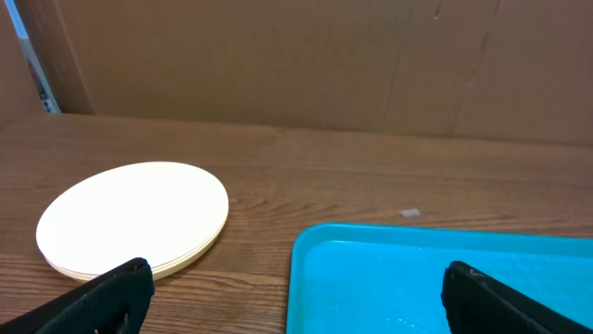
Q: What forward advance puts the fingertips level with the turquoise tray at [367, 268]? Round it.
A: approx. 0.16 m
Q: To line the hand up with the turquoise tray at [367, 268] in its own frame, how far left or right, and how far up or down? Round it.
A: right 0.07 m and down 0.16 m
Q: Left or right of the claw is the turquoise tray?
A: right
